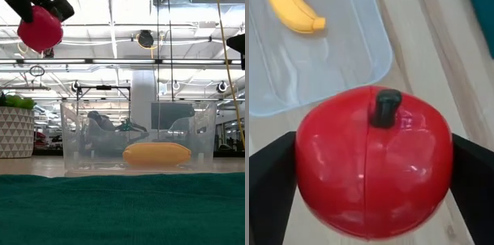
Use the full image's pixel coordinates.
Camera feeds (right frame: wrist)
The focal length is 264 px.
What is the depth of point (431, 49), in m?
0.29
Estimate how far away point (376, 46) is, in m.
0.29
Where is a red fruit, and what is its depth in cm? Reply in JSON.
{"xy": [373, 163], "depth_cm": 7.7}
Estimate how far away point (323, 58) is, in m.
0.29
